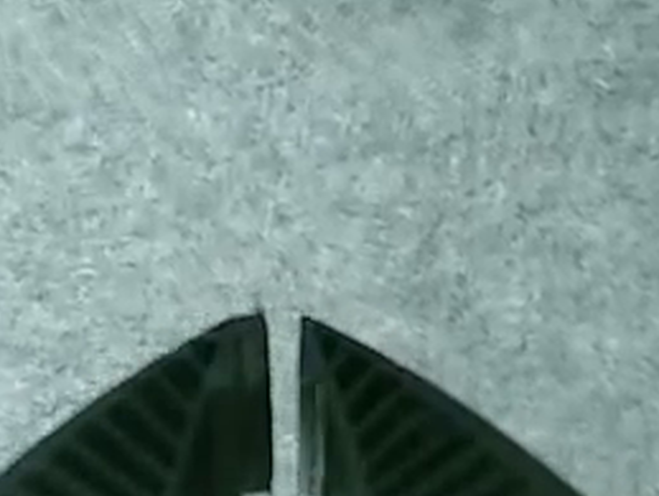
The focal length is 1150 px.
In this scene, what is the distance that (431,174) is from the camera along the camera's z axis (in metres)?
0.210

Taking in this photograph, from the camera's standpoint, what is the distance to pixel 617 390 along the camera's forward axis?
0.226 m

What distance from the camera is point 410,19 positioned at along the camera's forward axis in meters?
0.198

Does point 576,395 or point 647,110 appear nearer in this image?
point 647,110

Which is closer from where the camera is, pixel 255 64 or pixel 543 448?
pixel 255 64

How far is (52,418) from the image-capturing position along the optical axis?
0.235m

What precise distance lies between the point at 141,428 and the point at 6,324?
12.4 centimetres

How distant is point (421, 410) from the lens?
11.4 centimetres

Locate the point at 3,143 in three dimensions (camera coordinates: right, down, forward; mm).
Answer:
(-60, -19, 210)

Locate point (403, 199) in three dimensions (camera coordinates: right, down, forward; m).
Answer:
(0.014, -0.009, 0.212)

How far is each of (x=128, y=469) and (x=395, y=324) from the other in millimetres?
122

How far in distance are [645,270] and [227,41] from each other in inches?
3.48

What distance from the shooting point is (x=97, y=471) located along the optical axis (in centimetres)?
10.4

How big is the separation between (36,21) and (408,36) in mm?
65

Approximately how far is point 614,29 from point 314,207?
63mm

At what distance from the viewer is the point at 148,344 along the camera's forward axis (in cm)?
22.7

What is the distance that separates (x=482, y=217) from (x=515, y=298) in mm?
18

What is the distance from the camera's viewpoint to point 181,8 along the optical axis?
19.8 centimetres

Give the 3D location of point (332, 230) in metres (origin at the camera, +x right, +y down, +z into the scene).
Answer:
(0.000, -0.003, 0.215)

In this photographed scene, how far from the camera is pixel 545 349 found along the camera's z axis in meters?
0.224
